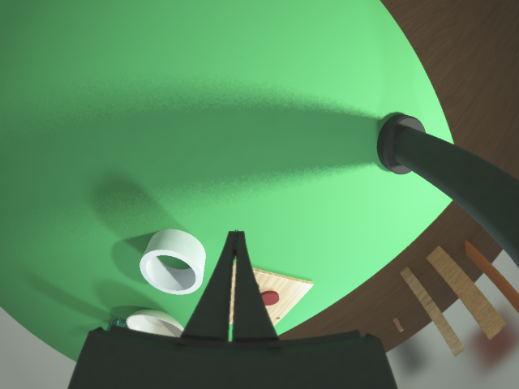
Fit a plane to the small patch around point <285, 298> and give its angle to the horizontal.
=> About 0°.
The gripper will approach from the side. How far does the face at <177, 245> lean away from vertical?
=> About 0°.
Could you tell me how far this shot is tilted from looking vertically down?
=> About 27°.
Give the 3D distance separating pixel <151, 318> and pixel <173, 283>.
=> About 19.9 centimeters.
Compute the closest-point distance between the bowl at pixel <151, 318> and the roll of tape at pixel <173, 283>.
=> About 10.7 centimeters.
